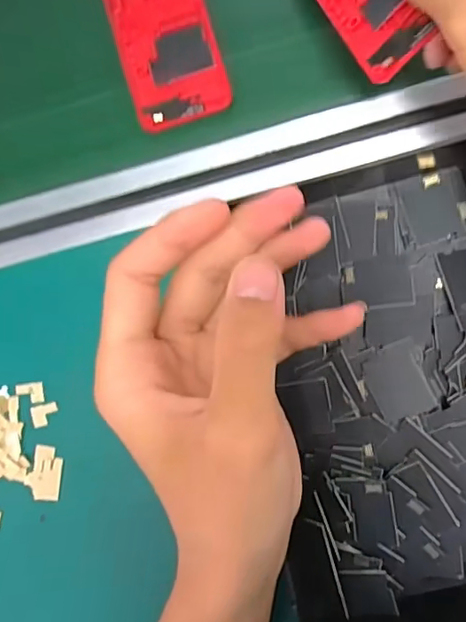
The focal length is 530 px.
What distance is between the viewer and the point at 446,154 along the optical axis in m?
0.301

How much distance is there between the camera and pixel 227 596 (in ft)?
0.698

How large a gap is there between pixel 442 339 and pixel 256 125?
0.181m

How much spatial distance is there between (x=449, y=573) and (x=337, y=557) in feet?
0.212

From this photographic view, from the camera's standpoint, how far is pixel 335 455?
11.79 inches

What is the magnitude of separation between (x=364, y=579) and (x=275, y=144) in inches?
10.45

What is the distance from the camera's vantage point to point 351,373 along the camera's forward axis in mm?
299

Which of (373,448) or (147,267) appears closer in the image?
(147,267)

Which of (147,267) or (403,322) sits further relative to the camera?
(403,322)

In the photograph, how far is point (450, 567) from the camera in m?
0.287

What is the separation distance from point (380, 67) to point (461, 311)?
5.67 inches

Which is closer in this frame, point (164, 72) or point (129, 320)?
point (129, 320)

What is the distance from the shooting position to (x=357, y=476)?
295 mm

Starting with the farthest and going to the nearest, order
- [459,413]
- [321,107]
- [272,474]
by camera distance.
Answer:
[321,107], [459,413], [272,474]

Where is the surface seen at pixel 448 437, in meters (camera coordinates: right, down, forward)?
(0.121, 0.071, 0.284)

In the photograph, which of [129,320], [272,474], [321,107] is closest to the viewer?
[272,474]

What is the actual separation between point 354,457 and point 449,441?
0.177 ft

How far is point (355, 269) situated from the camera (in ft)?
1.018

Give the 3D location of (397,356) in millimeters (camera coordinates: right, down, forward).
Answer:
(95, 26, 296)

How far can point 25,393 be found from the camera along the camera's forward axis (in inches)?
14.43

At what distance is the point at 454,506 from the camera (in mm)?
279

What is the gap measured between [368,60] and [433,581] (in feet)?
0.986

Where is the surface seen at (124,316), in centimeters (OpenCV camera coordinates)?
(-3.9, 0.2, 20.4)
